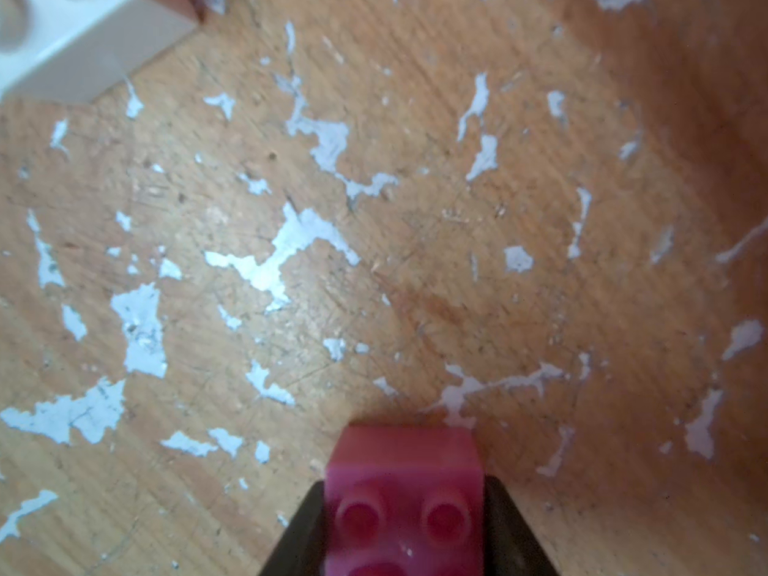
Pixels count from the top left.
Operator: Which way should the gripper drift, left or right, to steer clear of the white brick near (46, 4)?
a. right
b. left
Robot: a
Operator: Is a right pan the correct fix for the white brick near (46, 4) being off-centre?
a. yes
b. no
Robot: b
